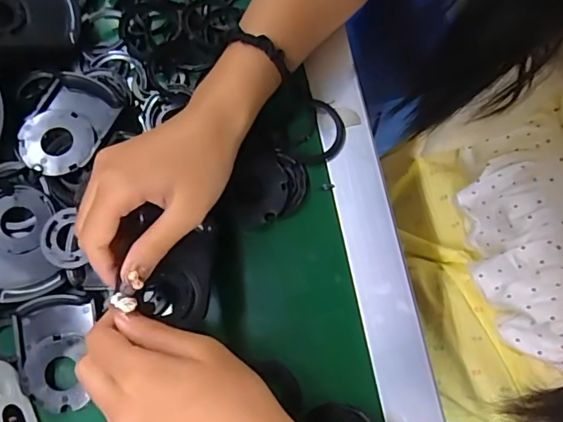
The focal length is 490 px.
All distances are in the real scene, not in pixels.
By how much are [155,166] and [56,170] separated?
0.11 meters

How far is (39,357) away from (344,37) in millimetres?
329

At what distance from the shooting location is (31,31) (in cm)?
38.2

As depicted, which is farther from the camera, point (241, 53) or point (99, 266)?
point (241, 53)

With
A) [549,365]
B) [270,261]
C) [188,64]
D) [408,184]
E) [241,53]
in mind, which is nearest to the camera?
[241,53]

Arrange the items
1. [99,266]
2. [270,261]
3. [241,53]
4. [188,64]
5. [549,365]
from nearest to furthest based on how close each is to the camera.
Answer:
[99,266]
[241,53]
[270,261]
[188,64]
[549,365]

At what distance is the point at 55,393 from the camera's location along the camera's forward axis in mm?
339

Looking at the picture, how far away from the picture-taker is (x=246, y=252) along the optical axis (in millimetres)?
359

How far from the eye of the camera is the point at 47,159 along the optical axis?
0.35 m

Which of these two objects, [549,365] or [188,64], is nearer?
[188,64]

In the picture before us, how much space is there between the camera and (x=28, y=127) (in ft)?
1.18

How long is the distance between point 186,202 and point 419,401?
0.20 m

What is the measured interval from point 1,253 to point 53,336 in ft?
0.23

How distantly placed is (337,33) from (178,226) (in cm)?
20.3

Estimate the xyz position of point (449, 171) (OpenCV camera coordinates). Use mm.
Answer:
(183, -42, 537)

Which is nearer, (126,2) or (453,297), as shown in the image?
(126,2)

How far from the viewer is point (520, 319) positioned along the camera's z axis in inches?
17.20

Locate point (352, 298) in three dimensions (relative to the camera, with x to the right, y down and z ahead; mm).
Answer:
(51, 63, 351)

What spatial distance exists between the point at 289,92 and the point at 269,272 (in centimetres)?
14.2

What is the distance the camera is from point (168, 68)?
1.319 feet

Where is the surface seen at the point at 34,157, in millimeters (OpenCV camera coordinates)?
(-182, -39, 355)

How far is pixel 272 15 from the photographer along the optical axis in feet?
1.14

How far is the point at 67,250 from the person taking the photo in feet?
1.13
